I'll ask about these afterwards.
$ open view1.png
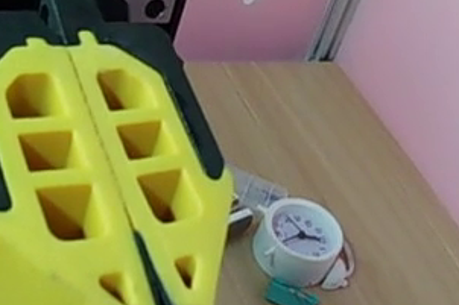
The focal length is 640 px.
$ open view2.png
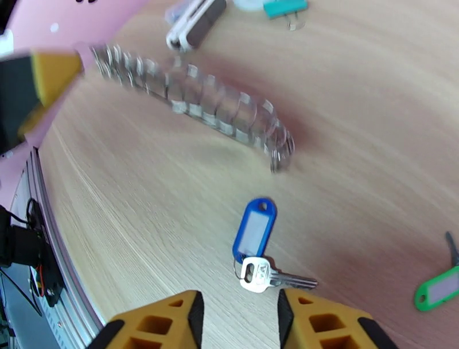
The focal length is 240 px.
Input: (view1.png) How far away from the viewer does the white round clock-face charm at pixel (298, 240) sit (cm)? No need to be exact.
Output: It's about 65 centimetres away.
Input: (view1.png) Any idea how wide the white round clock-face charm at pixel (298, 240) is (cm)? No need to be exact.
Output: Approximately 8 centimetres.
